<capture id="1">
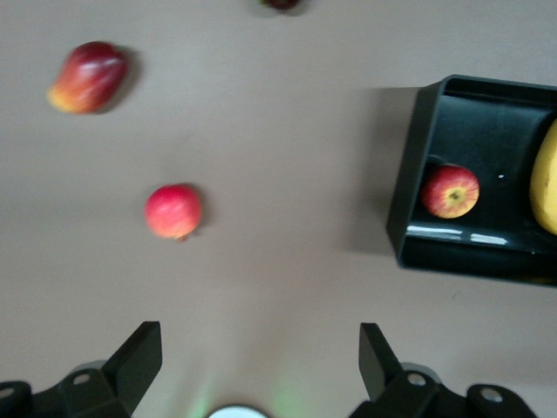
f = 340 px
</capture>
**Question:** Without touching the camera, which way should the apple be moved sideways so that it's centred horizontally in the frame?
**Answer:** left

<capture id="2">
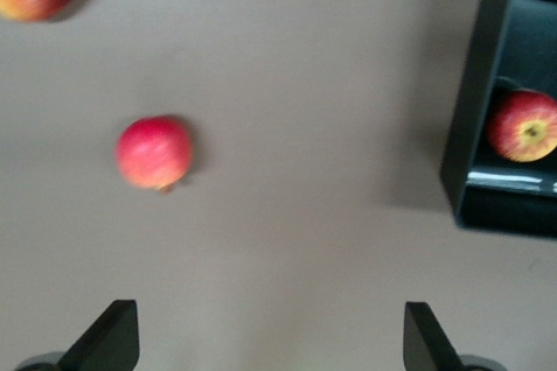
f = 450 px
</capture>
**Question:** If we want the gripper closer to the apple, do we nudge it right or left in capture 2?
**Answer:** right

